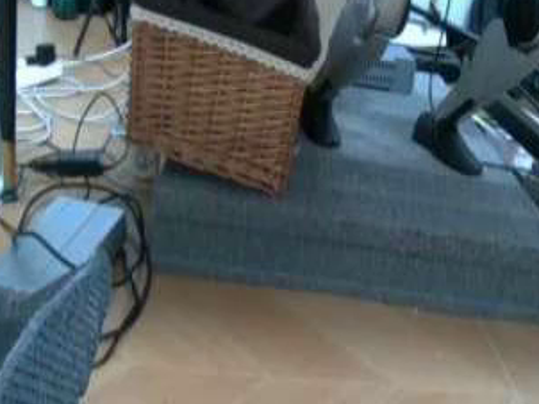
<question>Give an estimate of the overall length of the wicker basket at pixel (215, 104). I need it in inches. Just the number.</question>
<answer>11.4</answer>
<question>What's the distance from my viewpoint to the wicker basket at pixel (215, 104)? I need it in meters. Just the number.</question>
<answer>0.987</answer>
